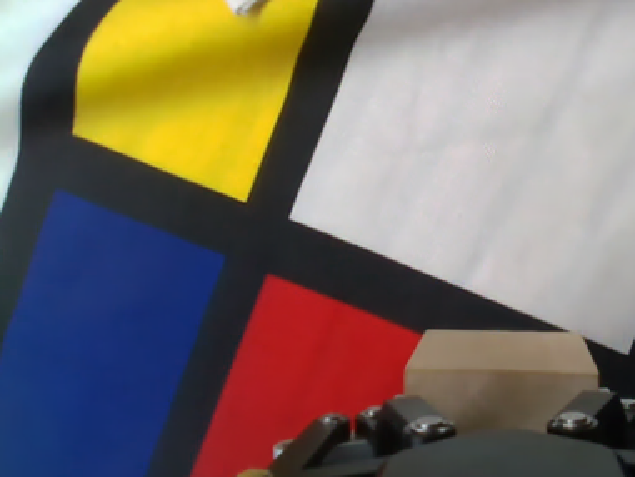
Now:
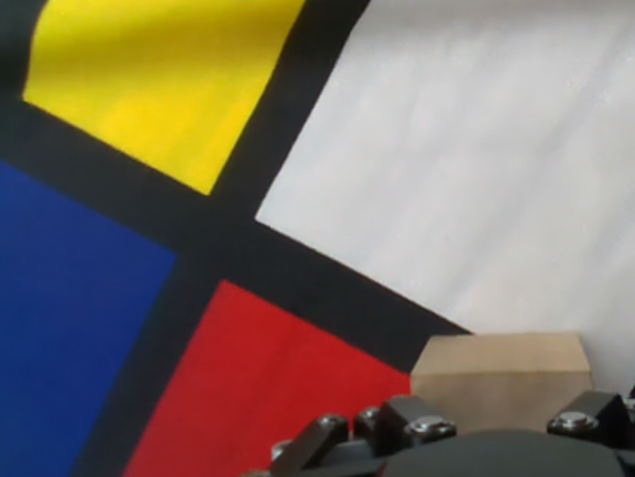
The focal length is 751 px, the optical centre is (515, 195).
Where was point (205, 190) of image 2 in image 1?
[242, 198]
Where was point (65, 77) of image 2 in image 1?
[107, 111]
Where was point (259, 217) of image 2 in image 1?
[292, 217]
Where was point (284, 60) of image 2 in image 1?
[297, 76]
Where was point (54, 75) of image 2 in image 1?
[97, 111]
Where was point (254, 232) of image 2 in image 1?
[290, 230]
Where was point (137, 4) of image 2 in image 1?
[163, 40]
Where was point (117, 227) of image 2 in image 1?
[171, 238]
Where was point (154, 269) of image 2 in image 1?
[207, 271]
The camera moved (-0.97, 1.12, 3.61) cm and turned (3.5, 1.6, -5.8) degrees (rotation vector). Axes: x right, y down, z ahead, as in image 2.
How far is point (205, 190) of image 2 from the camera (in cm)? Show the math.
Same point in image 1: (242, 198)
Lens distortion: small
Corrected for the turn = (242, 198) rotated by (-3.5, -1.6, 5.8) degrees = (217, 215)
Disparity in y = 215 - 190 = 25 px
Pixels from centre = 215 - 195 = 20 px
Depth = (focal length * move down - pixels from centre * move ahead) / disparity = (751 * 1.12 - 20 * 3.61) / 25 = (841.12 - 72.2) / 25 = 768.92 / 25 = 30.8 cm
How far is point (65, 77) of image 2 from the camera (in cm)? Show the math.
Same point in image 1: (107, 111)
Lens distortion: small
Corrected for the turn = (107, 111) rotated by (-3.5, -1.6, 5.8) degrees = (91, 114)
Disparity in y = 114 - 77 = 37 px
Pixels from centre = 114 - 195 = -81 px
Depth = (focal length * move down - pixels from centre * move ahead) / disparity = (751 * 1.12 - (-81) * 3.61) / 37 = (841.12 - (-292.41)) / 37 = 1133.53 / 37 = 30.6 cm
